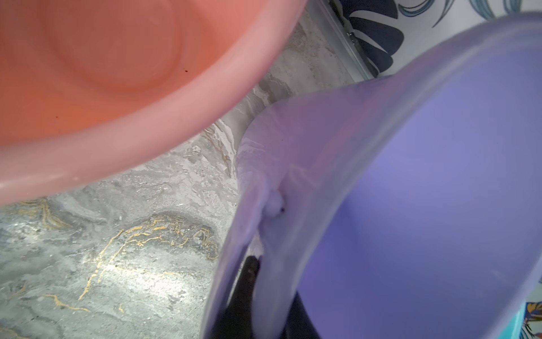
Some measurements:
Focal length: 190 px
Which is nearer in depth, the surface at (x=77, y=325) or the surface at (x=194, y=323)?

surface at (x=77, y=325)

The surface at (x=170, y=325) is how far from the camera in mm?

224

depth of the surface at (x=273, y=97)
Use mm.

250

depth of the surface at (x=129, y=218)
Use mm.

195

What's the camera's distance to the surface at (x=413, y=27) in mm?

243

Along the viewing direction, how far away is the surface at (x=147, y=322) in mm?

212

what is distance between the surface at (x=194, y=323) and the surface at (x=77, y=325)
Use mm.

115

